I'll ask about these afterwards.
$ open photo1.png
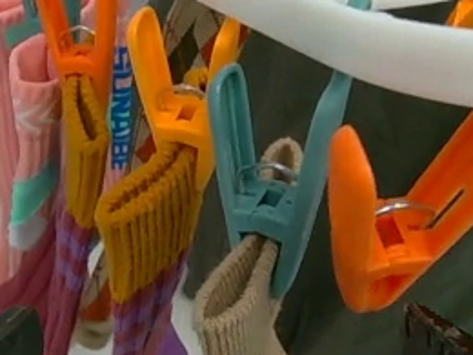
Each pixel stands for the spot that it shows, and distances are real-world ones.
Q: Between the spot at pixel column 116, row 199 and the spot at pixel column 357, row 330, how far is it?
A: 0.377 meters.
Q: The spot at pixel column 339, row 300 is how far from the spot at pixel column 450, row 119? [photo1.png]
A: 0.178 meters.
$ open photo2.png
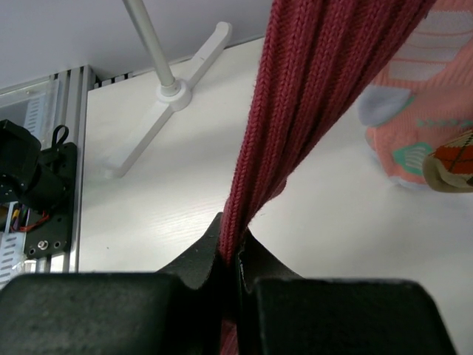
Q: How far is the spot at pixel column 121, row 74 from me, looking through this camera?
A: 0.644 meters.
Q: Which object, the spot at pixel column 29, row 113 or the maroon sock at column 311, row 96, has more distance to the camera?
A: The spot at pixel column 29, row 113.
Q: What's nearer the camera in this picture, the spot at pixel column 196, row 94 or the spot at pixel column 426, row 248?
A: The spot at pixel column 426, row 248.
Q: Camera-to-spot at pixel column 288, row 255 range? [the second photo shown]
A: 0.365 meters.
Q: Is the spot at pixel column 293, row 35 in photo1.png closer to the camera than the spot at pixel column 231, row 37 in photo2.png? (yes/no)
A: Yes.
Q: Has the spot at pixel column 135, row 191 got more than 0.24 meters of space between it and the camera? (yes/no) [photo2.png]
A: Yes.
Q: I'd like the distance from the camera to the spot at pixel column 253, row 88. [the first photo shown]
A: 0.566 meters.
